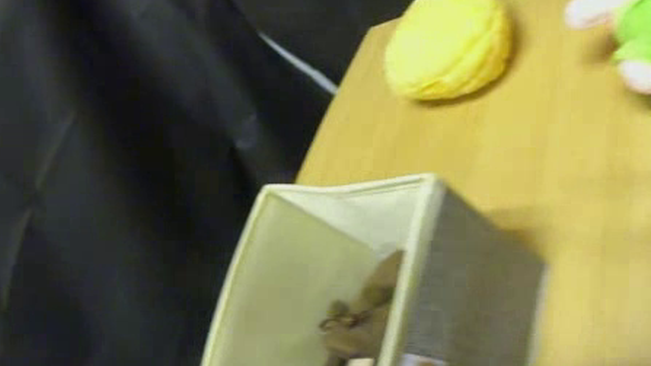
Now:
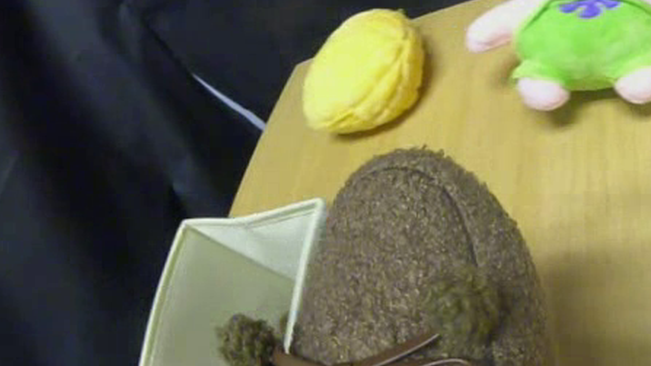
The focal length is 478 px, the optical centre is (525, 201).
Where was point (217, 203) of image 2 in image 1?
[284, 165]
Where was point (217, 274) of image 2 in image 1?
[298, 242]
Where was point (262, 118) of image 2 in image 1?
[334, 82]
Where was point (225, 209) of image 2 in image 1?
[293, 172]
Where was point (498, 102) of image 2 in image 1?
[589, 80]
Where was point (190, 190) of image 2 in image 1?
[253, 150]
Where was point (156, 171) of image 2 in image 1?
[220, 131]
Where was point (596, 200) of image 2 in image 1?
out of view
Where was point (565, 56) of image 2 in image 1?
out of view
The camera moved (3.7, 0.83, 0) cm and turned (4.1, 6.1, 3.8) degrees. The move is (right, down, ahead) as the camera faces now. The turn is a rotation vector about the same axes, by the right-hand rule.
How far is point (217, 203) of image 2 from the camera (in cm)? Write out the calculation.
Same point in image 1: (284, 165)
Lens distortion: too large to triangulate
Depth ≈ 91.5 cm
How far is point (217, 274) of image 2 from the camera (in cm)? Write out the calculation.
Same point in image 1: (298, 242)
Lens distortion: too large to triangulate
Depth ≈ 35.4 cm
